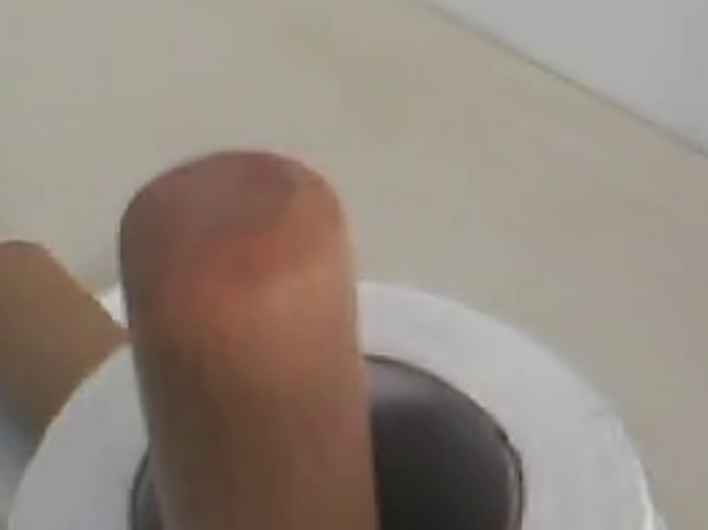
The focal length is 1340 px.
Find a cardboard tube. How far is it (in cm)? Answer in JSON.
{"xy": [239, 277], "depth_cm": 13.1}
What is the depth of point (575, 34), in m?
0.730
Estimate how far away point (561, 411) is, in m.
0.179
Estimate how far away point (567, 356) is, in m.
0.575
